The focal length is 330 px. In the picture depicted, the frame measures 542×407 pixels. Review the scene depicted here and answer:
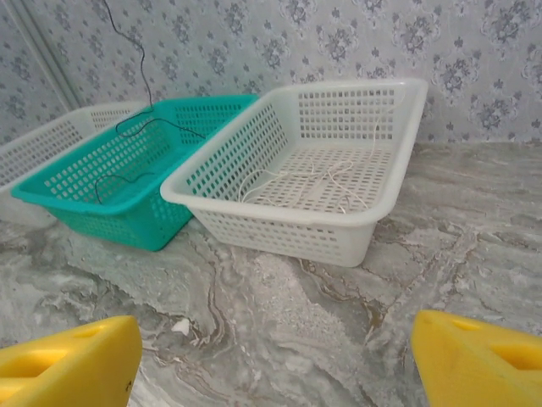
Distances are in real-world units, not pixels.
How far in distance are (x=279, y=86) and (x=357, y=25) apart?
0.171 m

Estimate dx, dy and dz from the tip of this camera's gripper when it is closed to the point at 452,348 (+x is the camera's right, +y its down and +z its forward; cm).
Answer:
(4.0, -0.3, -1.9)

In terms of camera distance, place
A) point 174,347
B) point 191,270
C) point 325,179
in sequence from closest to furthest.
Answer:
point 174,347, point 191,270, point 325,179

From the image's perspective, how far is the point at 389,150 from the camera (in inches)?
21.16

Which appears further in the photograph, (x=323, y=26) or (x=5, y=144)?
(x=5, y=144)

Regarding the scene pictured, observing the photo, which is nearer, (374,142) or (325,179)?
(325,179)

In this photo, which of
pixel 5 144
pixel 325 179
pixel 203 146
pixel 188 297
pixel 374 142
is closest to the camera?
pixel 188 297

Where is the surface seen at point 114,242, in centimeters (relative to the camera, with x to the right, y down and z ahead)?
(-24.0, 5.9, 50.2)

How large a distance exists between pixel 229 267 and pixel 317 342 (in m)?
0.148

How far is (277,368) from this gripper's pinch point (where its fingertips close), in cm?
22.8

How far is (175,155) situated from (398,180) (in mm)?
521

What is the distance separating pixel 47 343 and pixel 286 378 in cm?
25.0

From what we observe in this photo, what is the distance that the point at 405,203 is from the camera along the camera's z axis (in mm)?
434

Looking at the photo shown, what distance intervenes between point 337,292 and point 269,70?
427mm

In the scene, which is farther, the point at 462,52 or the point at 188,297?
the point at 462,52

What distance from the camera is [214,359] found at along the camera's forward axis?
313 millimetres

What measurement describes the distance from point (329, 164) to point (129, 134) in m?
0.388

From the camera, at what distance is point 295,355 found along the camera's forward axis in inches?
11.75

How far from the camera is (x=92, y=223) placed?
1.489 feet

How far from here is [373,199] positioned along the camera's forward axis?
0.444m

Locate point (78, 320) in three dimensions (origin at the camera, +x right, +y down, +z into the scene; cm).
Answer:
(-22.9, 13.8, 38.7)

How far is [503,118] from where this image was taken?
509 mm

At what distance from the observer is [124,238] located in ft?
1.484

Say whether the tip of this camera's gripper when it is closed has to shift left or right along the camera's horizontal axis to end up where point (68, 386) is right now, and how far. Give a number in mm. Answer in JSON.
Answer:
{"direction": "left", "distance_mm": 41}

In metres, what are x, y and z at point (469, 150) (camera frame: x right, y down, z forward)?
(0.302, -0.082, 0.502)

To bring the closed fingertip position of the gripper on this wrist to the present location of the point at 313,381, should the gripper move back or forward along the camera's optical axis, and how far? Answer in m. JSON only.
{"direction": "forward", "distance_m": 0.184}

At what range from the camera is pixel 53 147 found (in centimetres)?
75.5
